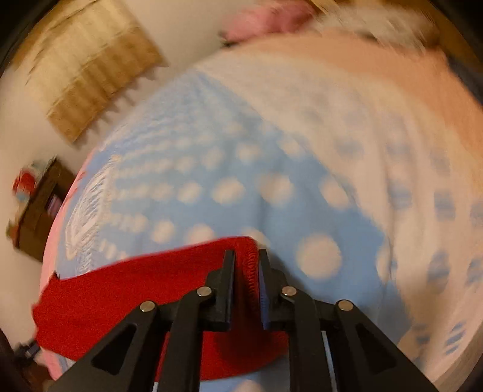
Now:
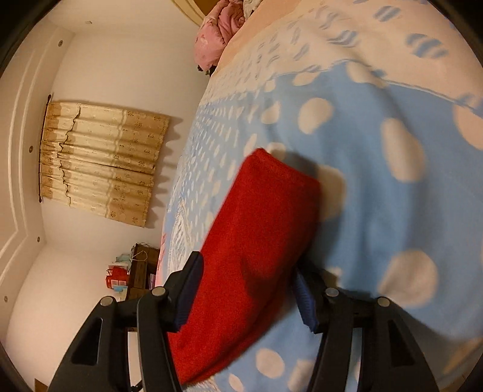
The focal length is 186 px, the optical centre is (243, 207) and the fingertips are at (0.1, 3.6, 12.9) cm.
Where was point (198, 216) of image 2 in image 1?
[126, 194]
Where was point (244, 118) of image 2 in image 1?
[237, 146]
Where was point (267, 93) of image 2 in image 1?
[281, 152]
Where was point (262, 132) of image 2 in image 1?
[251, 200]
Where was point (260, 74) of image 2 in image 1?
[284, 110]
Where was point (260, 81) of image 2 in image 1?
[279, 120]
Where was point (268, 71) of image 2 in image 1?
[297, 123]
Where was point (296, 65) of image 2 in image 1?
[334, 161]
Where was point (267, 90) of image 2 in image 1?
[284, 147]
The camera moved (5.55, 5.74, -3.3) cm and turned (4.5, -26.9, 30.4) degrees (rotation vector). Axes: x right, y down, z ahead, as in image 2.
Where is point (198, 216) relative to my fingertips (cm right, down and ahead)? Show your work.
Match in image 1: (126, 194)
Lens distortion: too large to triangulate
Depth ≈ 37.6 cm
Right of the camera ≈ -9.3 cm
Down from the camera ≈ 2.0 cm
Offset = (right, down, depth) − fingertips = (-9.3, 2.0, 37.6) − (0.1, 3.6, 12.9) = (-9.4, -1.6, 24.7) cm
Between the fingers? no
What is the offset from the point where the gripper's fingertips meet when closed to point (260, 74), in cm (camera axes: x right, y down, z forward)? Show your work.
Match in image 1: (284, 110)
Lens distortion: too large to triangulate
Depth ≈ 23.6 cm
Right of the camera ≈ 2.6 cm
Down from the camera ≈ -20.8 cm
Offset = (right, down, depth) − fingertips = (2.6, -20.8, 23.6) − (0.1, 3.6, 12.9) = (2.5, -24.4, 10.7) cm
Between the fingers? no
